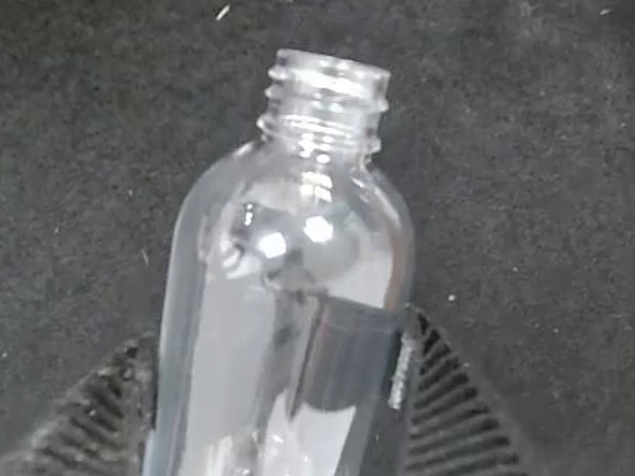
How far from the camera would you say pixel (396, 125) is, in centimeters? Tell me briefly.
The distance from the camera to pixel (396, 125) is 15.1 cm.

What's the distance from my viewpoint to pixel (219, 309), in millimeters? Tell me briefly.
Pixel (219, 309) sits 135 mm from the camera.

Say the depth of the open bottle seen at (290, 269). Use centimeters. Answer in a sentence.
The camera is separated from the open bottle seen at (290, 269) by 13.2 cm.

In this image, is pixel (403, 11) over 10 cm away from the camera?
yes

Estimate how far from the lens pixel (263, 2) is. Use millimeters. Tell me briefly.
From the lens, pixel (263, 2) is about 143 mm away.

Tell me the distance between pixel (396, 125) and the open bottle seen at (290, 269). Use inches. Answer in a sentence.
In the real scene, pixel (396, 125) and the open bottle seen at (290, 269) are separated by 1.7 in, point to point.

